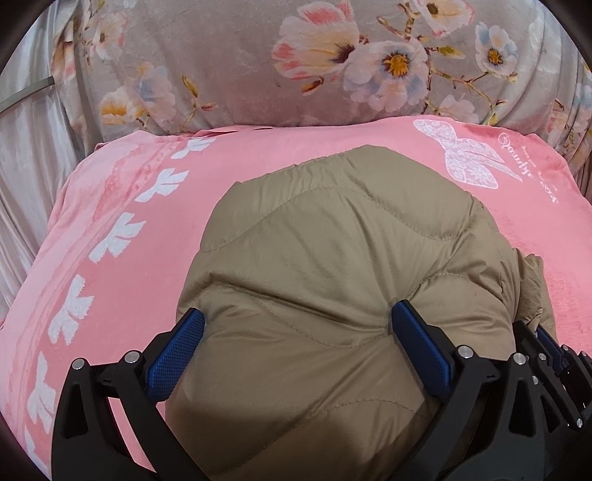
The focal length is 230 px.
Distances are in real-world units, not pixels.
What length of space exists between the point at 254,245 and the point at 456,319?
0.367ft

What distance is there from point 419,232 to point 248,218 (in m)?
0.093

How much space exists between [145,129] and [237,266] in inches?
25.86

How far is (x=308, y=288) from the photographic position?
0.099m

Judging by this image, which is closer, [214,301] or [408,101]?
[214,301]

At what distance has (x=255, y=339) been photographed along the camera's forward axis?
0.307 feet

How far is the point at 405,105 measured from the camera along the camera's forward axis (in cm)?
43.3

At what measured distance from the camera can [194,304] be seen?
0.356 ft

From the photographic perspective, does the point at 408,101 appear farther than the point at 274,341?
Yes

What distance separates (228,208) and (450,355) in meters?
0.132

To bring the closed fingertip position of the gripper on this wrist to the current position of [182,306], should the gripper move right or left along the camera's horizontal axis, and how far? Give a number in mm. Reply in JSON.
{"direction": "left", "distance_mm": 64}

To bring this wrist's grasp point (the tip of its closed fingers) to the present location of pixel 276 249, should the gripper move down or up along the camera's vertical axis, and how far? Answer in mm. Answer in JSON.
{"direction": "up", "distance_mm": 31}

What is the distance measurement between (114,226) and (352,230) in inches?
15.60

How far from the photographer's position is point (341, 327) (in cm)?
9.8

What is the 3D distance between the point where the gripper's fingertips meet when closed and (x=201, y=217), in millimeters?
214

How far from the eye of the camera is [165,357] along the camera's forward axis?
68 millimetres

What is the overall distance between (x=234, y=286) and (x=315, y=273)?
39mm

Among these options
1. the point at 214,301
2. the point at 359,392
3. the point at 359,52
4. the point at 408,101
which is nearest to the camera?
the point at 359,392

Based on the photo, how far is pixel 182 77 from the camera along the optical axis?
1.237 ft

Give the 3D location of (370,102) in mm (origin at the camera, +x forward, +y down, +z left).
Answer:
(429, -316, -170)

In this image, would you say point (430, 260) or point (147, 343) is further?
point (147, 343)

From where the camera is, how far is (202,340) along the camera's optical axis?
96 mm

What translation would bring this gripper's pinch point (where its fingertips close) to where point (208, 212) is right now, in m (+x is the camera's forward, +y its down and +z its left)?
(0.166, -0.074, 0.121)

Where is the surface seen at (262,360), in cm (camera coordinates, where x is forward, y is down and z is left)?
(8.8, 5.2, 1.5)

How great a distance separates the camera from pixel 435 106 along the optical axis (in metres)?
0.419

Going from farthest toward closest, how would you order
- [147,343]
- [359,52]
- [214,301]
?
[359,52] → [147,343] → [214,301]

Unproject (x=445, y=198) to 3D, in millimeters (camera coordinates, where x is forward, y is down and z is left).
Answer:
(115, -26, -91)
